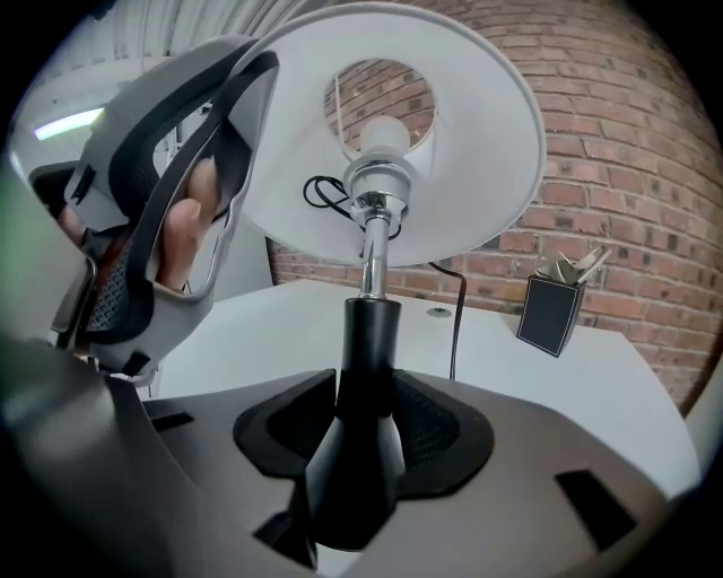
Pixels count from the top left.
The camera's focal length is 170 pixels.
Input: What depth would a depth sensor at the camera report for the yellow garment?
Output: I can't see the yellow garment here.
